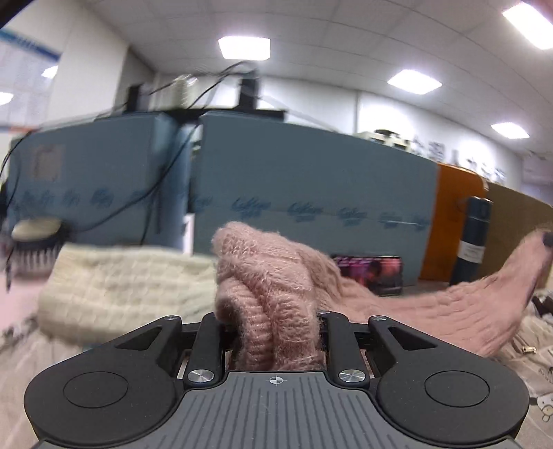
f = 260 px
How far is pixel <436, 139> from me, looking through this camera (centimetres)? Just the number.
388.5
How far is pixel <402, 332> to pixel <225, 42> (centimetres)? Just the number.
355.9
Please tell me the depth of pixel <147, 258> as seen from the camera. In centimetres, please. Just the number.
27.8
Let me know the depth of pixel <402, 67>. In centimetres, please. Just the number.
253.9
